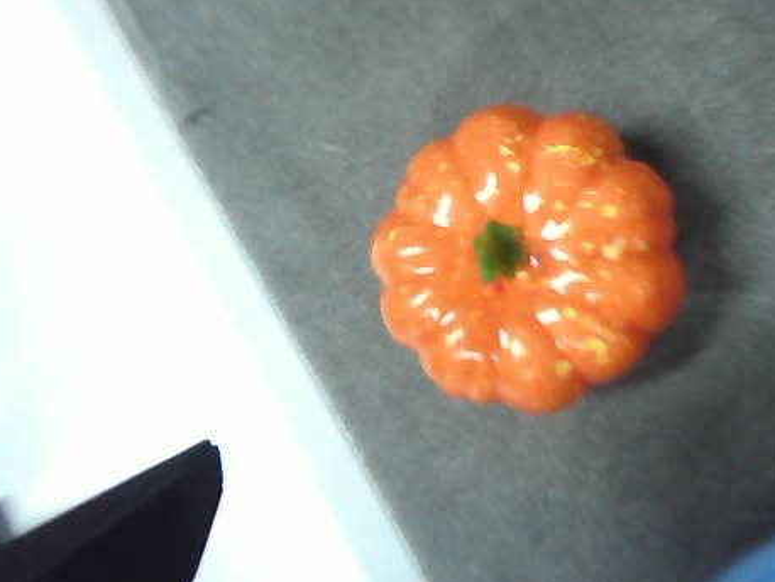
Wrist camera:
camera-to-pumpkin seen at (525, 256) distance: 189 millimetres
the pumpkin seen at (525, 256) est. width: 80 millimetres
